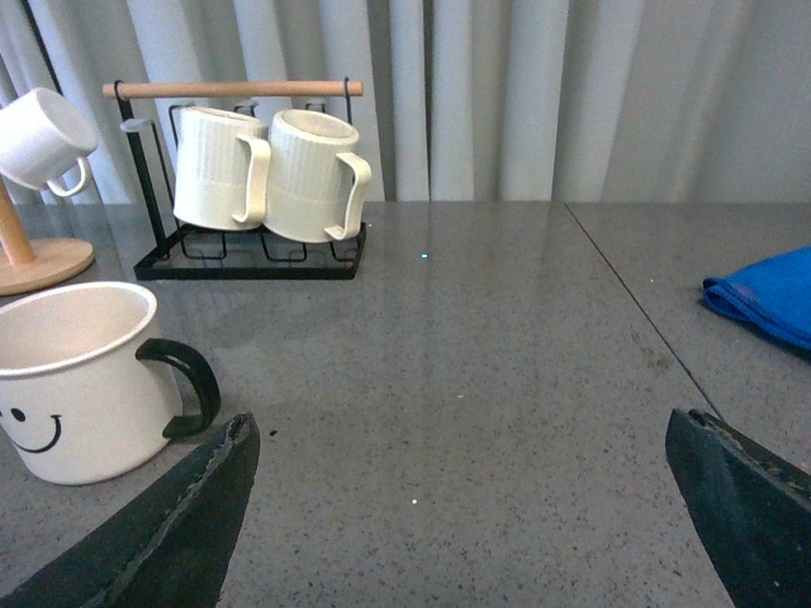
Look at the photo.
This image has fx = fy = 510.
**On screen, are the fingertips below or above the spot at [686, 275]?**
In the picture, the fingertips are below the spot at [686, 275].

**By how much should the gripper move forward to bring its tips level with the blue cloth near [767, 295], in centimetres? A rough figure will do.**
Around 28 cm to go.

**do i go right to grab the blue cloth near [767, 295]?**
Yes

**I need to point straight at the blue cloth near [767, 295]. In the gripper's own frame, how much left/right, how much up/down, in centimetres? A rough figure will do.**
It's 28 cm to the right and 12 cm down.

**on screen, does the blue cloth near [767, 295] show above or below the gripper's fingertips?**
The blue cloth near [767, 295] appears above the gripper's fingertips in the image.

